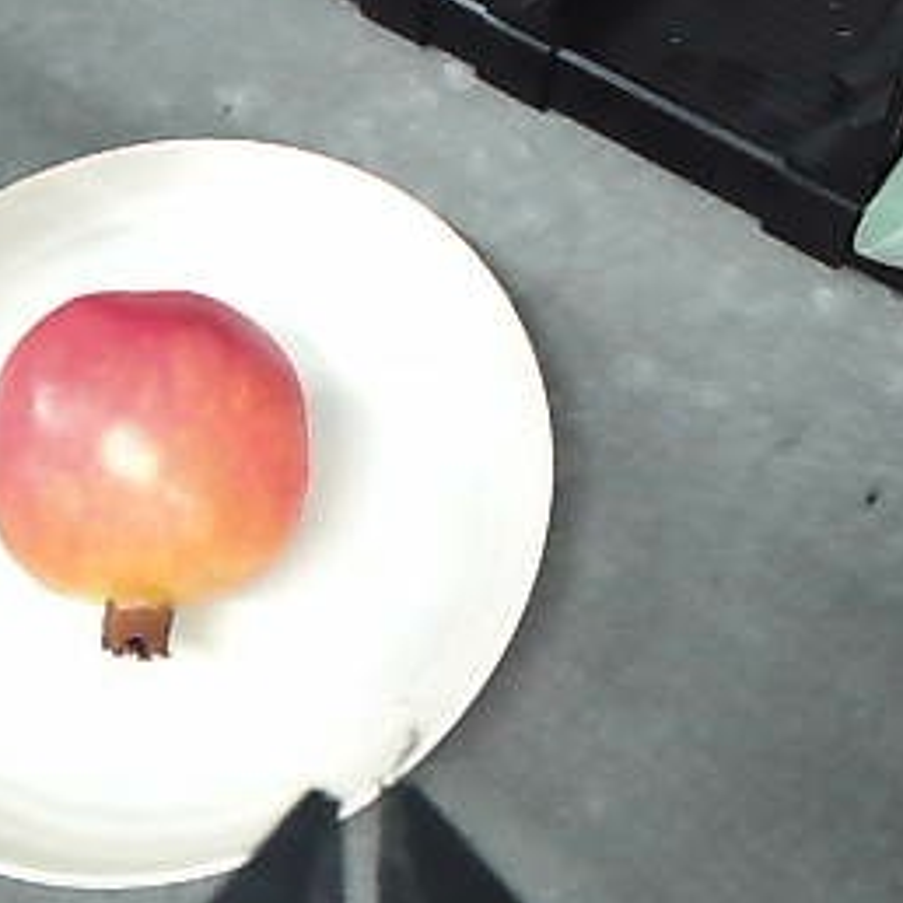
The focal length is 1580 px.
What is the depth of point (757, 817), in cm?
36.3
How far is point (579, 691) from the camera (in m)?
0.382
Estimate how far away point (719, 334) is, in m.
0.417
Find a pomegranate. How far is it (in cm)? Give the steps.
Location: (141, 428)
Endpoints: (27, 333), (262, 568)
Size in the image = √((262 - 27)² + (568 - 333)²) = 332 px
Actual size ≈ 7.9 cm
Depth = focal length × actual size / size in the image = 1580 × 7.9 / 332 = 37.6 cm
